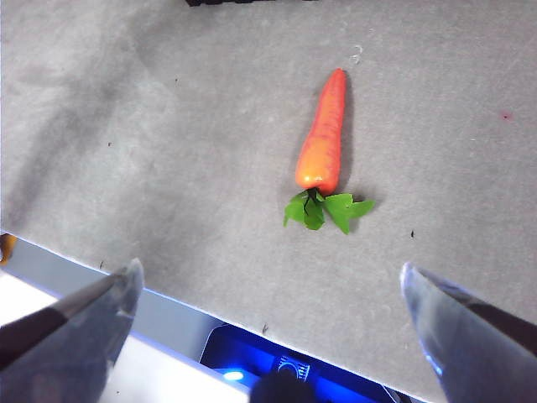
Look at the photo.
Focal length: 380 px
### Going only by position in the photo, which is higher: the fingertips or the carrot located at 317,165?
The carrot located at 317,165.

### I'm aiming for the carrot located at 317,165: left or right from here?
Right.

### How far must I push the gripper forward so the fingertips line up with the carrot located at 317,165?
22.0 cm.

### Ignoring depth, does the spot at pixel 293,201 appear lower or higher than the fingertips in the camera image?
Higher.

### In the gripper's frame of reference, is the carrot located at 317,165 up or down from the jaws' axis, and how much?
2.4 cm down.

